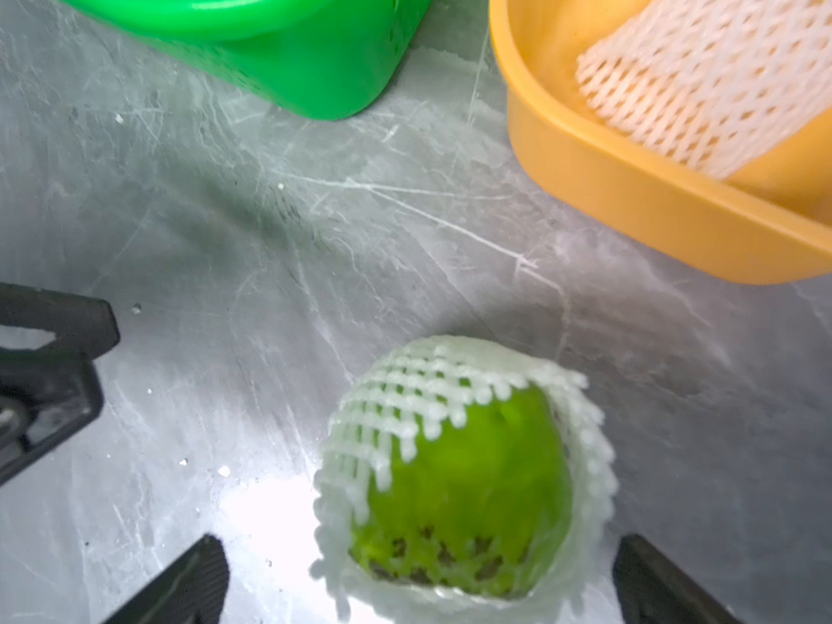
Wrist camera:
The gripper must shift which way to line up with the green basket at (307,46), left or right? Easy: left.
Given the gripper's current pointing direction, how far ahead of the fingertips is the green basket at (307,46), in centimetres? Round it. The green basket at (307,46) is 10 centimetres ahead.
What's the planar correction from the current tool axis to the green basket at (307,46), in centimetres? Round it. It's 4 centimetres left and 11 centimetres up in the gripper's frame.
